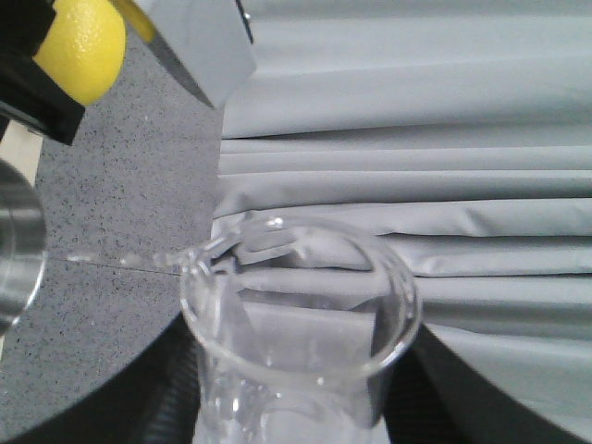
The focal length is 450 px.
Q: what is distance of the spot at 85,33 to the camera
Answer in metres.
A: 0.263 m.
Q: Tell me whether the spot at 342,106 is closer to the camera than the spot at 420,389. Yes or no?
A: No.
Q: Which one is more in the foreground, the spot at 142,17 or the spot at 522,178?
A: The spot at 142,17.
